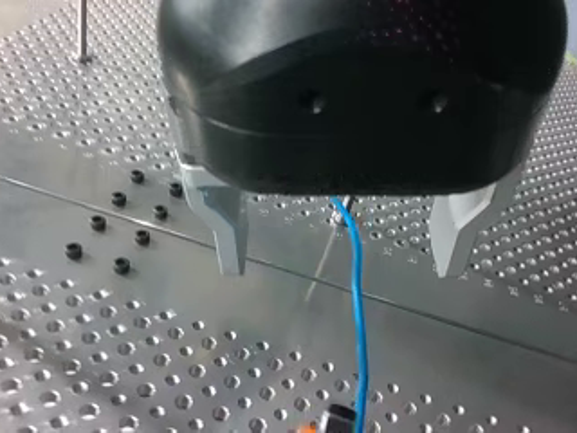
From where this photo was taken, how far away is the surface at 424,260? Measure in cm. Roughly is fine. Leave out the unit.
42
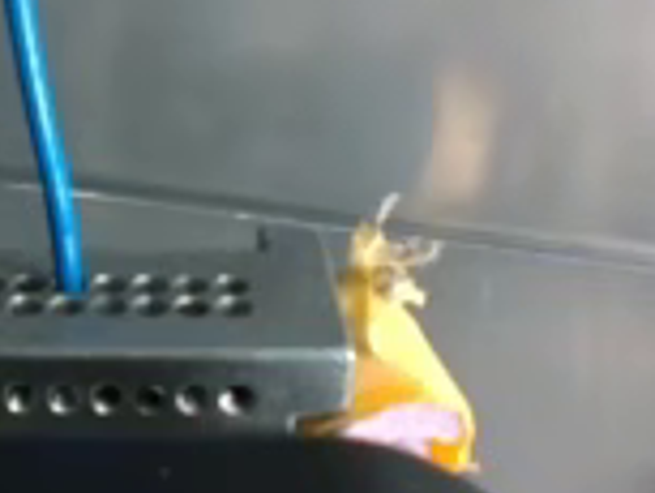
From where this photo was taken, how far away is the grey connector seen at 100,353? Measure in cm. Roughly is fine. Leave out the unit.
11
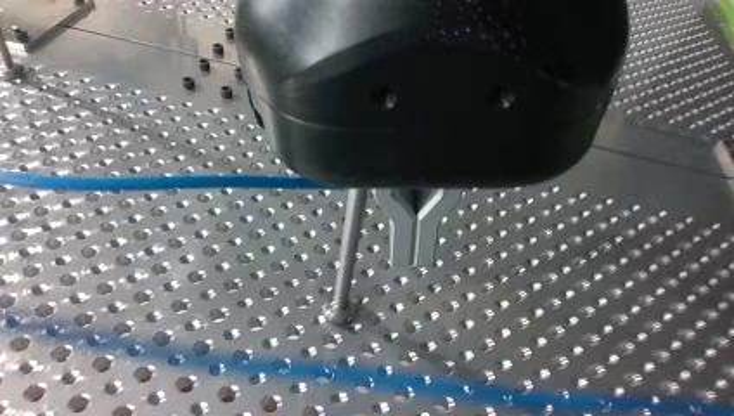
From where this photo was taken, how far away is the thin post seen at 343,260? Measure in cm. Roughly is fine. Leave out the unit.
25
